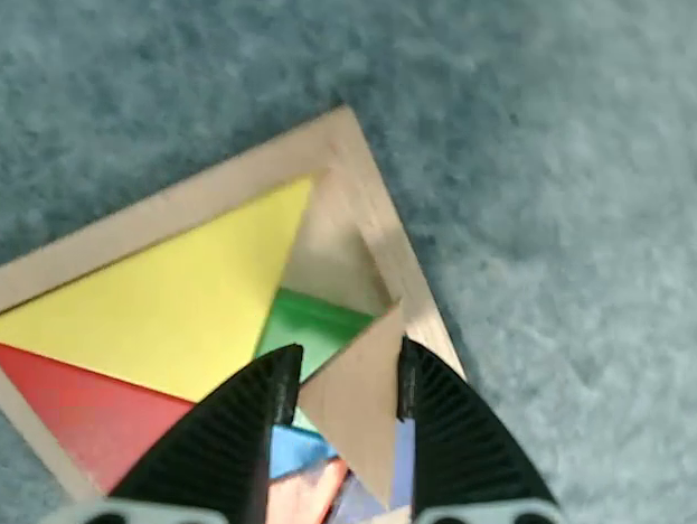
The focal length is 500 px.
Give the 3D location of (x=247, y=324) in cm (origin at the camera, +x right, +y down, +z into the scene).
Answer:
(-2.6, 1.6, 12.9)

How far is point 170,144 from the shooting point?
4.89 inches

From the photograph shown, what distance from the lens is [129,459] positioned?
143 millimetres

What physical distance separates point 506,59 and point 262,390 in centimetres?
9.3

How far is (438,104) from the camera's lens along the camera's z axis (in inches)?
4.76

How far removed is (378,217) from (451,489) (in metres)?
0.063

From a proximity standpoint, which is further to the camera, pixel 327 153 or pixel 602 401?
pixel 602 401

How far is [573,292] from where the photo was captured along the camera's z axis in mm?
137

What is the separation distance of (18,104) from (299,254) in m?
0.075

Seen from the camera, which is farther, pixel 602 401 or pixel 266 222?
pixel 602 401

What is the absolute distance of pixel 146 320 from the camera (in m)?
0.128

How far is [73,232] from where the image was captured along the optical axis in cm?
13.1

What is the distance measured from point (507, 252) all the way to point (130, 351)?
0.331ft

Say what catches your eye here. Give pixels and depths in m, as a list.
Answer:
- square wooden tray [373, 218]: 0.122 m
- yellow triangle [177, 286]: 0.125 m

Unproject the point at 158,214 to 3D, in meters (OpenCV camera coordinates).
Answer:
(-0.045, -0.011, 0.121)

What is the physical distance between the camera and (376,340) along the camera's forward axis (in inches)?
4.59

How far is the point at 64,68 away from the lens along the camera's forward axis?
0.388ft
